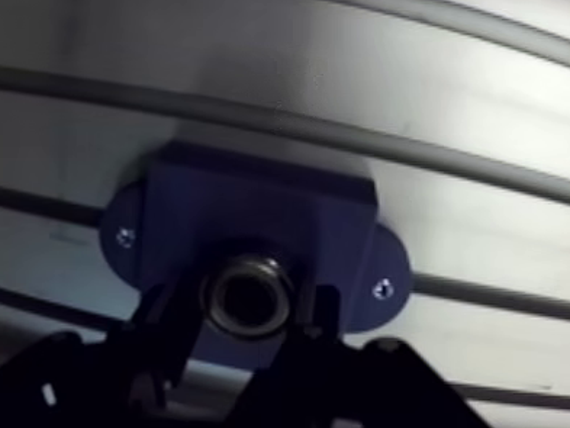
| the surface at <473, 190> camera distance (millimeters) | 194 |
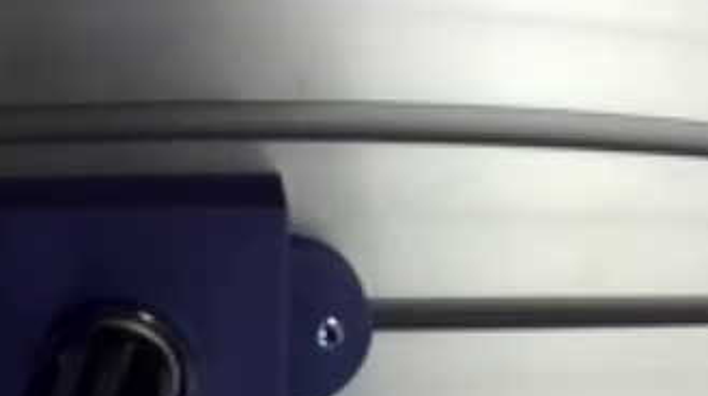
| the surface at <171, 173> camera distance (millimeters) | 190 |
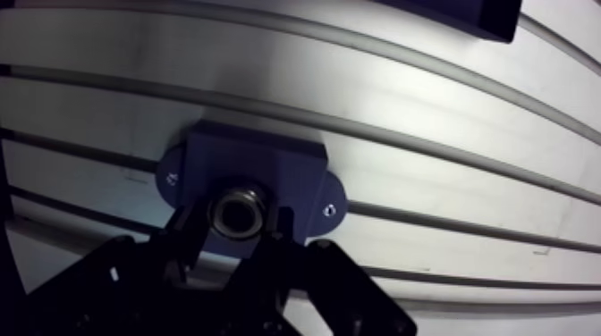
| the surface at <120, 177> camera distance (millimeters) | 209 |
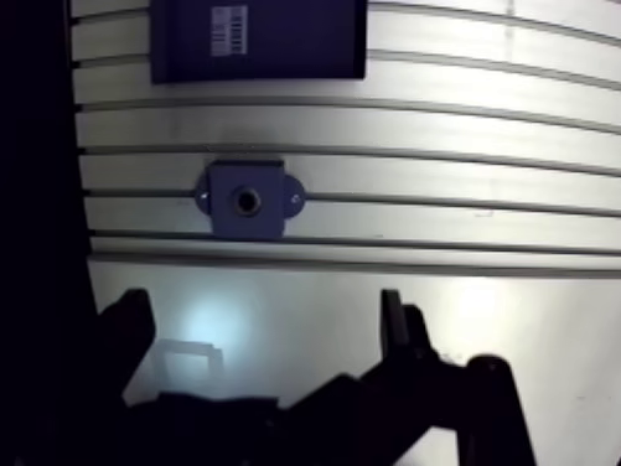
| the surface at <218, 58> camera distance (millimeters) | 448 |
